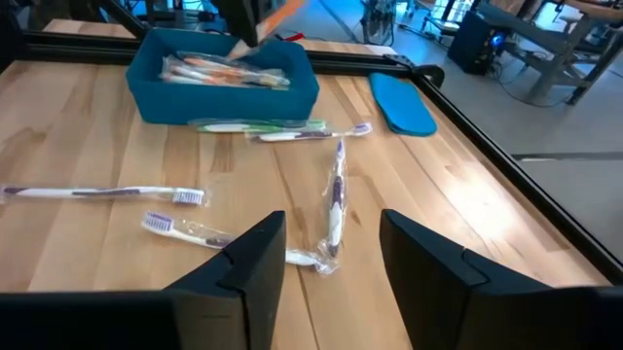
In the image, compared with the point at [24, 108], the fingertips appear lower.
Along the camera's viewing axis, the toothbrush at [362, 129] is 48.9 centimeters out.
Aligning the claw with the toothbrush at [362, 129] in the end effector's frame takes 7.0 centimeters right and 5.5 centimeters down.
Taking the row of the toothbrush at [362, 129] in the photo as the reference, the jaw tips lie below it.
